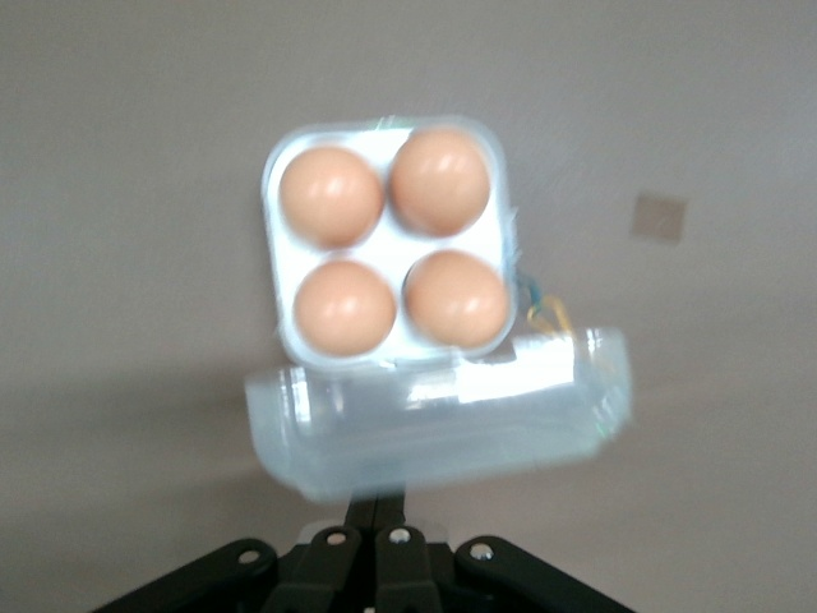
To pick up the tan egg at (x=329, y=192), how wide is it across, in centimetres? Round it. 4 cm
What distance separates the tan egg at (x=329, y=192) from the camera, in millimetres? 183 mm
